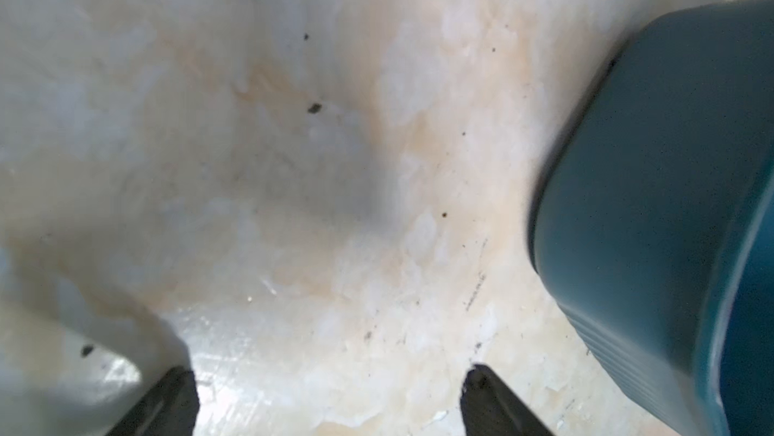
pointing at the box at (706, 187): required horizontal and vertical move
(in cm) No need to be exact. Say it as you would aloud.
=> twelve centimetres right, three centimetres up
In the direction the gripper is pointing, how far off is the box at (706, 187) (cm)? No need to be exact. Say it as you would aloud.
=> four centimetres
